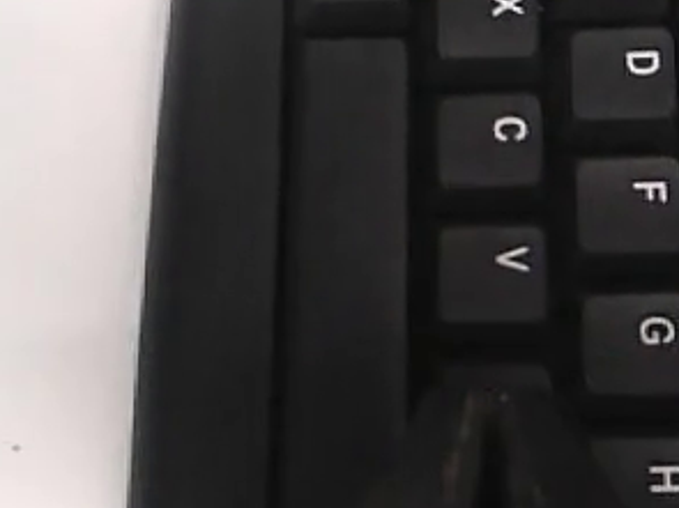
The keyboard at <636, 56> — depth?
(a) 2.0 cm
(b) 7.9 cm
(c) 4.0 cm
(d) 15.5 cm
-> d
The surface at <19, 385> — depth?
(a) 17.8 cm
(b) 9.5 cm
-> a
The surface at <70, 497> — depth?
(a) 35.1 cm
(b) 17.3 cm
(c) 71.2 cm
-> b
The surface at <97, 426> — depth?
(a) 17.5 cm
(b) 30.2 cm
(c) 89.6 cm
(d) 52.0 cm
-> a
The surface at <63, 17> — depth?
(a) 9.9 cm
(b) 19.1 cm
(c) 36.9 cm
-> b
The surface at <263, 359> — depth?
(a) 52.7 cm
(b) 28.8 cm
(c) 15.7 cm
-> c
